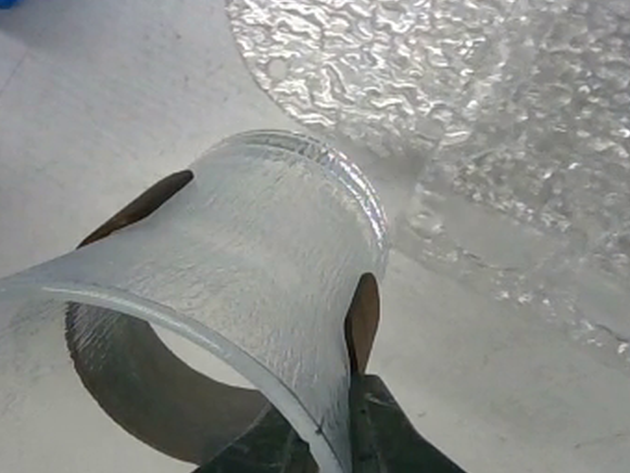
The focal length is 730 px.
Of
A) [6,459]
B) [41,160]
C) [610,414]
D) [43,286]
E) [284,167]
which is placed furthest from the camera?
[41,160]

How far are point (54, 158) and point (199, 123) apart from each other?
0.233 feet

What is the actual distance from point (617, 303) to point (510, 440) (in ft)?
0.412

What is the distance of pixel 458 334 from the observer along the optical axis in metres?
0.314

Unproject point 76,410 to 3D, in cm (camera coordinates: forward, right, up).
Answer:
(15.9, -5.2, -3.8)

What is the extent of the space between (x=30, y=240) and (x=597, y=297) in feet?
0.835

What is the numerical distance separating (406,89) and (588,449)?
177 mm

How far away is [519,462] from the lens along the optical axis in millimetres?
324

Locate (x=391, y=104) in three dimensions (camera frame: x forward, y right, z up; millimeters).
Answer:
(294, 31, 52)

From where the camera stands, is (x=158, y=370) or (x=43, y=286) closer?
(x=43, y=286)

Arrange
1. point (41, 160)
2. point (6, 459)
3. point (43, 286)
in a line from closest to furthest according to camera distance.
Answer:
1. point (43, 286)
2. point (6, 459)
3. point (41, 160)

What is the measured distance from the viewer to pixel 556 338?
30.4 centimetres

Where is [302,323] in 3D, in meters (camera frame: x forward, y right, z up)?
(0.124, -0.002, -0.015)

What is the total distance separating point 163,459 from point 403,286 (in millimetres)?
166

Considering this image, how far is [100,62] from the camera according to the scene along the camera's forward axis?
31.6cm

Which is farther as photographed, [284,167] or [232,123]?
[232,123]

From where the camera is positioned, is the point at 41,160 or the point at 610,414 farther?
the point at 41,160

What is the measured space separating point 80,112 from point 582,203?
0.216 meters

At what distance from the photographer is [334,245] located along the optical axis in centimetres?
16.1

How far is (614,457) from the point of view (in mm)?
313

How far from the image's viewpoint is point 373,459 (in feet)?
0.304

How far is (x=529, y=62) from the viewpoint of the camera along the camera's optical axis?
20.0 centimetres

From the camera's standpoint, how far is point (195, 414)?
7.05 inches
